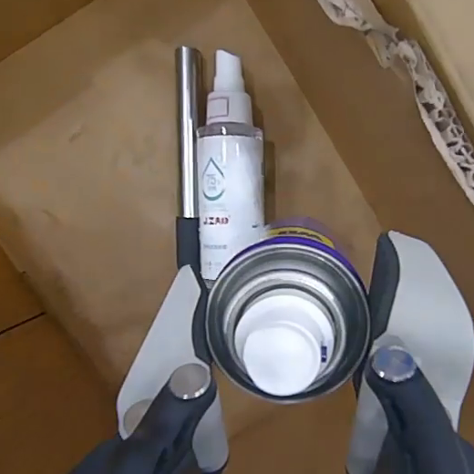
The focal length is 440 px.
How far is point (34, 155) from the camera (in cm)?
27.9
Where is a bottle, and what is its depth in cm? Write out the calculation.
Position in the image: (231, 180)
Opposite edges: (198, 167), (262, 166)
Size in pixels = √((262 − 198)² + (167 − 166)²) = 64 px
Actual size ≈ 3.7 cm
Distance from the camera = focal length × actual size ÷ size in pixels = 440 × 3.7 ÷ 64 = 25.4 cm
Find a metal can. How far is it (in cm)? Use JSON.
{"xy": [287, 318], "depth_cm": 9.9}
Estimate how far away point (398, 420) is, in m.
0.079
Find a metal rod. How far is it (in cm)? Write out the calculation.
Position in the image: (190, 60)
Opposite edges: (189, 46), (189, 218)
Size in pixels = 218 − 46 = 172 px
Actual size ≈ 10.5 cm
Distance from the camera = focal length × actual size ÷ size in pixels = 440 × 10.5 ÷ 172 = 26.9 cm
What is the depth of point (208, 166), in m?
0.253
